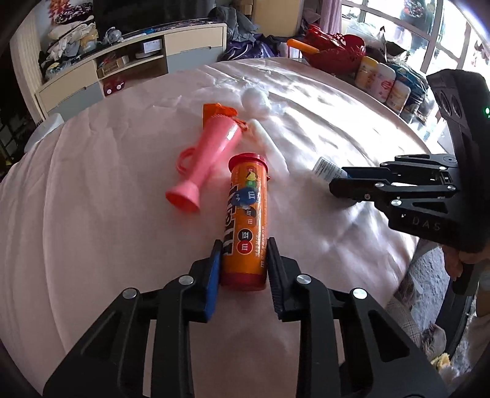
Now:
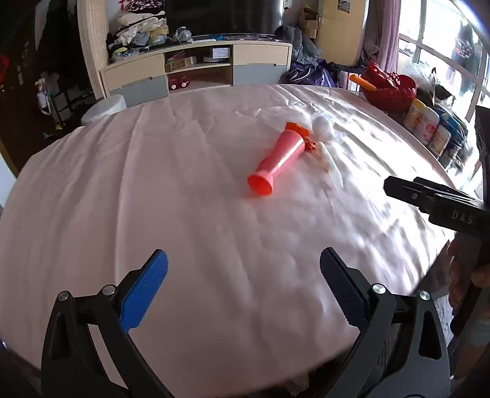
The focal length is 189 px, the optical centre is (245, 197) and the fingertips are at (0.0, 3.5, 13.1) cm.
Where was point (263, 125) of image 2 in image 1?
[185, 115]
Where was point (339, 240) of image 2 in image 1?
[292, 249]
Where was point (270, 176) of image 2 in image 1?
[191, 185]
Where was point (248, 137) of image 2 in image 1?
[166, 134]
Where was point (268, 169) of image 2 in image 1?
[190, 176]
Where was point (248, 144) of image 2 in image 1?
[166, 144]
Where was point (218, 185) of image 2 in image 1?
[130, 209]
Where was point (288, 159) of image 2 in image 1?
[217, 154]
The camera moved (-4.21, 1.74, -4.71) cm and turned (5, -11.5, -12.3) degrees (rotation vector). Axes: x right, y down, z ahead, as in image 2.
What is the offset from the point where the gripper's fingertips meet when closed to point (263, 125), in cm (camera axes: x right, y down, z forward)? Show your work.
Same point in image 1: (185, 115)
Lens distortion: too large to triangulate
Estimated depth: about 28.9 cm
Right of the camera: about 2.9 cm
Down from the camera: about -11.5 cm
From the fingertips = (right, down, depth) - fingertips = (2.9, -11.5, 28.9) - (0.0, 3.5, 13.1) = (2.9, -15.0, 15.8) cm
Would the fingertips close on that exact spot? no
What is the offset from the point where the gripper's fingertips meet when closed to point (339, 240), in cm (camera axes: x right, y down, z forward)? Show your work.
Same point in image 1: (292, 249)
Lens distortion: large, but it mostly cancels out here
Without the rotation = (292, 249) rotated by (-5, 11.5, 12.3) degrees = (321, 286)
Shift in y = 286 - 240 = 46 px
Pixels from centre = 286 - 197 = 89 px
Depth = (focal length * move down - pixels from centre * move ahead) / shift = (189 * 1.74 - 89 * (-4.71)) / 46 = (328.86 - (-419.19)) / 46 = 748.05 / 46 = 16.3 cm
Right of the camera: about 9.0 cm
Down from the camera: about 4.2 cm
From the fingertips = (right, down, depth) - fingertips = (9.0, 4.2, 16.3) - (0.0, 3.5, 13.1) = (9.0, 0.7, 3.2) cm
Would the fingertips close on that exact spot? no
